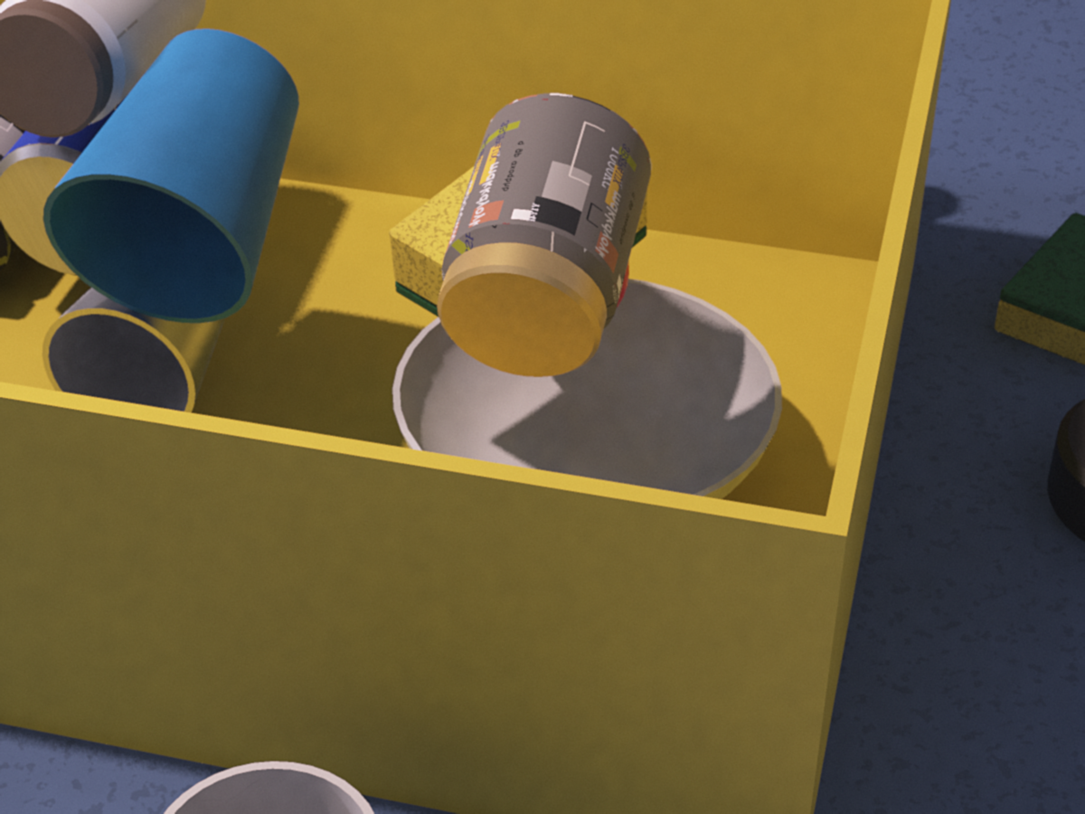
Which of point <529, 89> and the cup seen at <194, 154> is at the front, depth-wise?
the cup seen at <194, 154>
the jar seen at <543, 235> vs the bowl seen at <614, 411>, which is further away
the bowl
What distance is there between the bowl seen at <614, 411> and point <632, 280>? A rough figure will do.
~0.06 m
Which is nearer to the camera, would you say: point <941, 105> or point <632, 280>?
point <632, 280>
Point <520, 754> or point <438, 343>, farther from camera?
point <438, 343>
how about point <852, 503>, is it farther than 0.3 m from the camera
yes
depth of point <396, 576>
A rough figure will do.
~0.68 m
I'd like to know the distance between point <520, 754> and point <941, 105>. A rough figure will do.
~0.57 m
